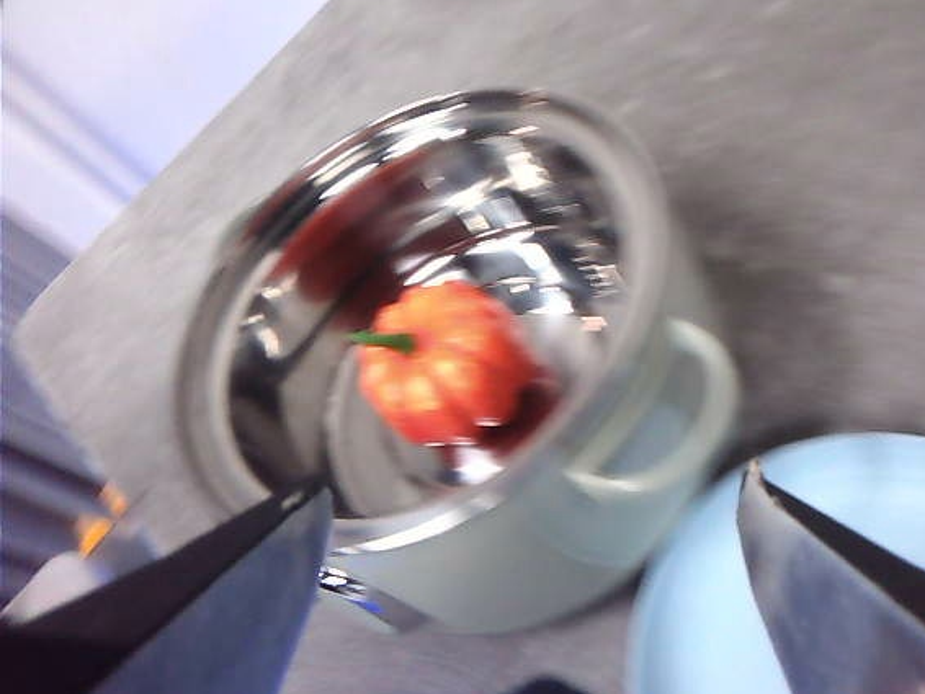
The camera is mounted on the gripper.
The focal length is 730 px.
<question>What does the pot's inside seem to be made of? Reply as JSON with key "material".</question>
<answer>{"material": "metal"}</answer>
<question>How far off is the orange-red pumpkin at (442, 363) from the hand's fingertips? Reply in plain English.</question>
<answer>20.7cm.</answer>
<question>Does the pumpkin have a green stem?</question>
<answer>Yes, it has a green stem.</answer>
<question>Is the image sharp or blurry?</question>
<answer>The image is blurry, as if the camera was moving.</answer>
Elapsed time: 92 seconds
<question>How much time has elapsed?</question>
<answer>92 seconds</answer>
